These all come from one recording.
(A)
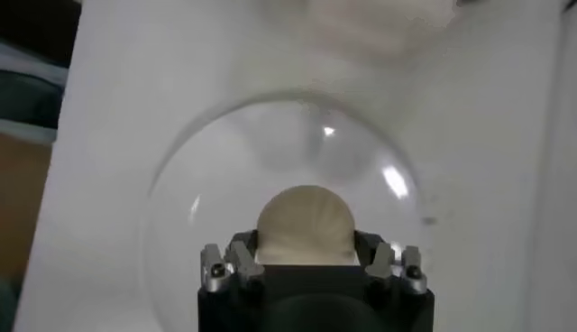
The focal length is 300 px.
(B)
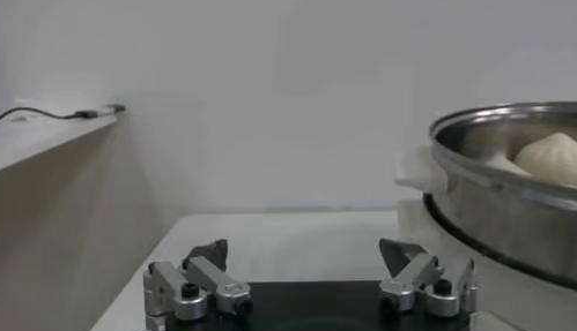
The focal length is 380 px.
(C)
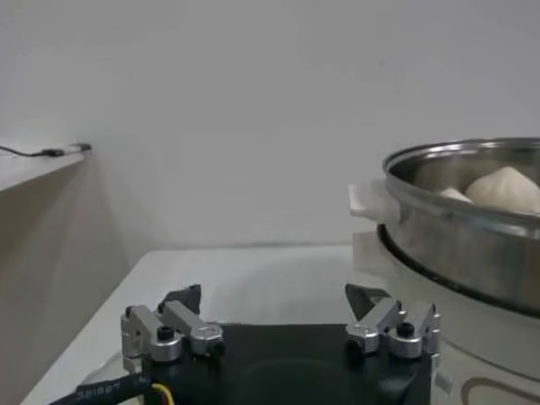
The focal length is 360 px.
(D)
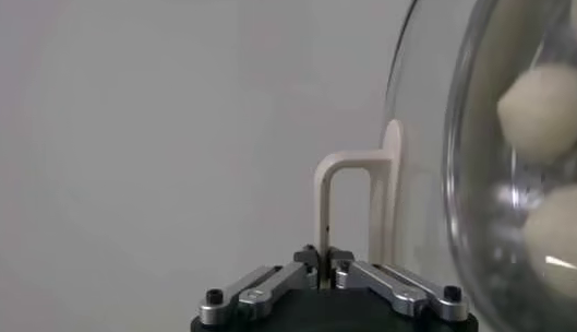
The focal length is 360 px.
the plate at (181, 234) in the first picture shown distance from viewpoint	13.4 inches
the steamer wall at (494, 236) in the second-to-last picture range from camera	9.8 inches
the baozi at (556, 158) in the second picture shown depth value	15.4 inches
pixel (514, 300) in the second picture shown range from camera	11.3 inches
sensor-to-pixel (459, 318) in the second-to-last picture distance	11.3 inches
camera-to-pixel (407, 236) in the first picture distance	15.0 inches
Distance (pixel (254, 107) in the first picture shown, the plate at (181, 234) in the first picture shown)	6.8 inches
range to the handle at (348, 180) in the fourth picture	21.6 inches
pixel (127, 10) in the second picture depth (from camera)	25.3 inches
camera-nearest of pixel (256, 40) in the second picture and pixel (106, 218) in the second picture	Pixel (256, 40) in the second picture
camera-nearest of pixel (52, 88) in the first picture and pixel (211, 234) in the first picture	Pixel (211, 234) in the first picture
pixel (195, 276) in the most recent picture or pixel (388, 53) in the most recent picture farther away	Pixel (195, 276) in the most recent picture
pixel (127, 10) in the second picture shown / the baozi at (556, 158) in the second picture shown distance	26.1 inches
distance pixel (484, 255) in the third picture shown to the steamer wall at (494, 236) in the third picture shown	0.7 inches
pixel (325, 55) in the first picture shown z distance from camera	14.7 inches
